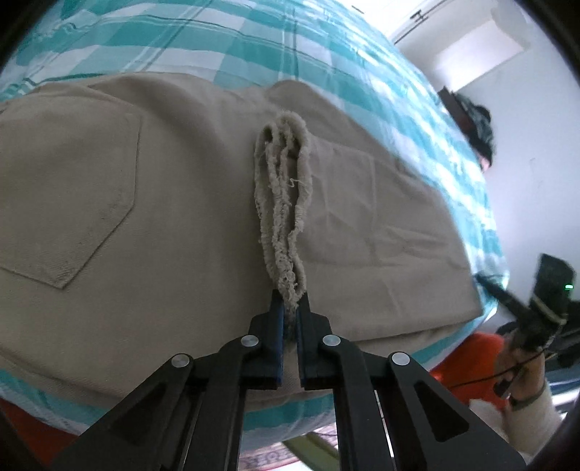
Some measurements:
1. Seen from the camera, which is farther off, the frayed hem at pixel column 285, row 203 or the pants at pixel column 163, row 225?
the frayed hem
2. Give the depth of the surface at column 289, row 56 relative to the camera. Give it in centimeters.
24.1 centimeters
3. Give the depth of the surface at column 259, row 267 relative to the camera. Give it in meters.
0.128 meters
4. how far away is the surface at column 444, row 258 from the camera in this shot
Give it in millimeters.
240 millimeters
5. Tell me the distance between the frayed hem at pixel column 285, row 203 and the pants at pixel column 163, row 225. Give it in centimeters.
7.5 centimeters
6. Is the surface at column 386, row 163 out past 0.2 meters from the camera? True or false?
true
